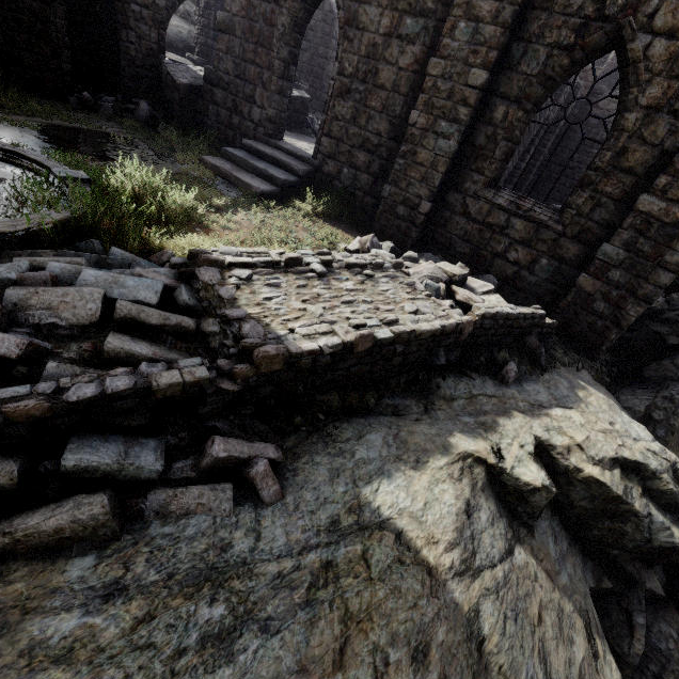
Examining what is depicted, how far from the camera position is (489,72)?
6.95 meters

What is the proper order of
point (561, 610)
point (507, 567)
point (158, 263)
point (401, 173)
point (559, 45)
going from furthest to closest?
point (401, 173)
point (559, 45)
point (158, 263)
point (561, 610)
point (507, 567)

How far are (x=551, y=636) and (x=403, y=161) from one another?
29.2 ft

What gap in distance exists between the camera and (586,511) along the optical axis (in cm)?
494

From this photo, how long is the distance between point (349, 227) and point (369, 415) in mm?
6609

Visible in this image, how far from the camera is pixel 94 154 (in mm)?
7874

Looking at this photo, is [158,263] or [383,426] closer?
[383,426]

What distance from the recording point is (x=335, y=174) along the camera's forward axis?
987cm

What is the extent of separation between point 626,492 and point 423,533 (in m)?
3.79

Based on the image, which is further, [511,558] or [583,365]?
[583,365]

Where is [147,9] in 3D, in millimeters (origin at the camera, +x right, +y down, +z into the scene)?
(-6248, -10788, 11180)

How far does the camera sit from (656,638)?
550 cm

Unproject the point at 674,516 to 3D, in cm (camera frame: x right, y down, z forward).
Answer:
(524, 276, 534)

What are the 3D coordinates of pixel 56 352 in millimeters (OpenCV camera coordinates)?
(-2334, 109, 2815)

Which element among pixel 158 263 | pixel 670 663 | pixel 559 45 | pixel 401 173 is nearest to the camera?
pixel 158 263

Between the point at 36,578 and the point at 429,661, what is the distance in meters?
2.59

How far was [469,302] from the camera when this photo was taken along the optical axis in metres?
6.18

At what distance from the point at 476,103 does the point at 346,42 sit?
12.7 ft

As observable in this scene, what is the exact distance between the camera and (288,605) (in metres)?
2.37

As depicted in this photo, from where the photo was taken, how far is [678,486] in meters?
5.45

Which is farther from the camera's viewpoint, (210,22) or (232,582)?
(210,22)

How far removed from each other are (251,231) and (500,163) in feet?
18.8

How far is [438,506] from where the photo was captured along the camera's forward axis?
3.29 m
